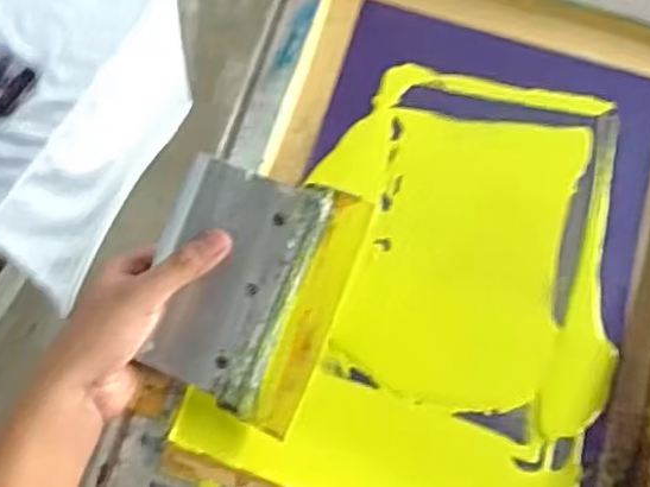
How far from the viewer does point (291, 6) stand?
1.909 ft

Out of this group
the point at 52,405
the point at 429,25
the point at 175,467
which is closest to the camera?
the point at 52,405

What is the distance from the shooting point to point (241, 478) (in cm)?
47.9

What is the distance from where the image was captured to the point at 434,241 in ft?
1.83

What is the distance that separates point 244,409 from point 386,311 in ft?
0.42

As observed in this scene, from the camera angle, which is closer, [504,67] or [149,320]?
[149,320]

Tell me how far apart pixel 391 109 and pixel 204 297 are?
0.21 m

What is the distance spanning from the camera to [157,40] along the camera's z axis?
97.3cm

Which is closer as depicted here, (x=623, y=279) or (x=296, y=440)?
(x=296, y=440)

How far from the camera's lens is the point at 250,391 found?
47.4 cm

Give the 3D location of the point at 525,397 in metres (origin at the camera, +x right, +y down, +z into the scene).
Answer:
(0.136, 0.105, 0.523)

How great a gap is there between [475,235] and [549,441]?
0.495 feet

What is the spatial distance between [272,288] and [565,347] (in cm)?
21.3

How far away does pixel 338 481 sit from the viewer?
49.3 centimetres

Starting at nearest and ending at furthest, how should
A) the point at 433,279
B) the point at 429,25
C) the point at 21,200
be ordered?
the point at 433,279
the point at 429,25
the point at 21,200

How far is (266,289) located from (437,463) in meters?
0.17

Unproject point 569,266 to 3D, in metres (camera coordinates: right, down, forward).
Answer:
(0.176, 0.017, 0.557)

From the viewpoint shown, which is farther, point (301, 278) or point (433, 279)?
point (433, 279)

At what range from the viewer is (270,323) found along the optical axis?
1.564ft

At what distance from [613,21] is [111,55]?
0.56 meters

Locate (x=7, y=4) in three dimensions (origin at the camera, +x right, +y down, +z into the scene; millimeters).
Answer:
(-381, -288, 897)

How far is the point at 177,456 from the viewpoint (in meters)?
0.48

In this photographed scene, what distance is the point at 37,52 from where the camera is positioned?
872 millimetres
